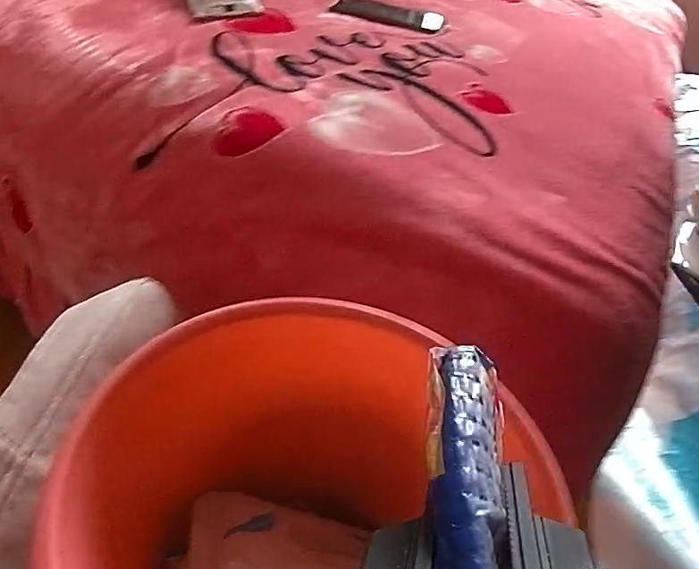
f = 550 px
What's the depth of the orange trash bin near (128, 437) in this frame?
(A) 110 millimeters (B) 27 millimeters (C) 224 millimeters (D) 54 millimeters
C
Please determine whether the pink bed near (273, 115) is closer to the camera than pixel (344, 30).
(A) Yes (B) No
A
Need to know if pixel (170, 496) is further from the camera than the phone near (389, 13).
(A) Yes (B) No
B
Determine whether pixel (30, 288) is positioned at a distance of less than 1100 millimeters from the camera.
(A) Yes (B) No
A
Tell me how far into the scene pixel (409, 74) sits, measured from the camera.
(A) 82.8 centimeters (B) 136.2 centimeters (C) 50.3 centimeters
C
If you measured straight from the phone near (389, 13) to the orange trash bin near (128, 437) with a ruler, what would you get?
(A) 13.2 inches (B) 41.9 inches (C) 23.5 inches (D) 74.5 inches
C
